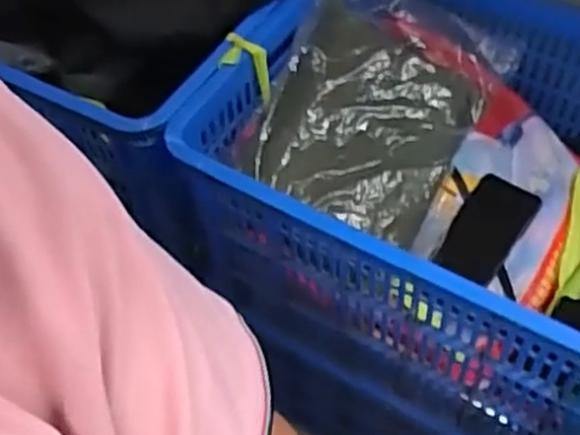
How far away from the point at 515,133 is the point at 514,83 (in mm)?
65

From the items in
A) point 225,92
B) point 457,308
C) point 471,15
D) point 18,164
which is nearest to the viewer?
point 18,164

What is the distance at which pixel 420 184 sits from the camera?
871 millimetres

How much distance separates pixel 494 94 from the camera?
0.940 metres

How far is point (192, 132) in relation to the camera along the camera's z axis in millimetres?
809

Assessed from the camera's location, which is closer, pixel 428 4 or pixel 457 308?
pixel 457 308

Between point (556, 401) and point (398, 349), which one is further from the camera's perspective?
point (398, 349)

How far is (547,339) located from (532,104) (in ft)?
1.374

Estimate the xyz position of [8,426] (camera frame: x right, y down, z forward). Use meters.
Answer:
(-0.077, 0.057, 0.214)

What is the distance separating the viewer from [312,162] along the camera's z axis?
839 mm

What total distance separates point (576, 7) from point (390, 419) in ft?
1.754

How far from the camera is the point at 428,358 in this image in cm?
84.4

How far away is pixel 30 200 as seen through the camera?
21.4 centimetres

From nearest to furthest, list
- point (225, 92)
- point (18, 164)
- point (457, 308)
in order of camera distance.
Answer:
1. point (18, 164)
2. point (457, 308)
3. point (225, 92)

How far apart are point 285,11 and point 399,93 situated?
165mm

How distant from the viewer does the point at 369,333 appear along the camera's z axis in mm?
868

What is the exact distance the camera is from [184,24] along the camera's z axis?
88.4cm

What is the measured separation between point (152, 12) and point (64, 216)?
2.316 ft

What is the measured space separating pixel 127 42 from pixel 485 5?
425mm

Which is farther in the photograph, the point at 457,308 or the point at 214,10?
the point at 214,10

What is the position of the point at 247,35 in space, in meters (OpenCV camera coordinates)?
(-0.049, -0.209, 0.878)

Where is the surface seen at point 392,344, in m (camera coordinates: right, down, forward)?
(0.115, 0.142, 0.861)

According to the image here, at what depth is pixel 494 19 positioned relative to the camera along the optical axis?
90.3 cm
